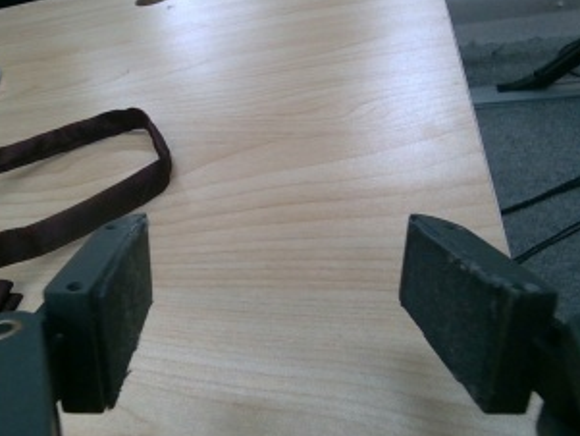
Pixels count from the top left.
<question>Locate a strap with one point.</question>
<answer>[39, 236]</answer>
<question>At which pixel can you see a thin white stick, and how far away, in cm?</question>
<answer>not found</answer>
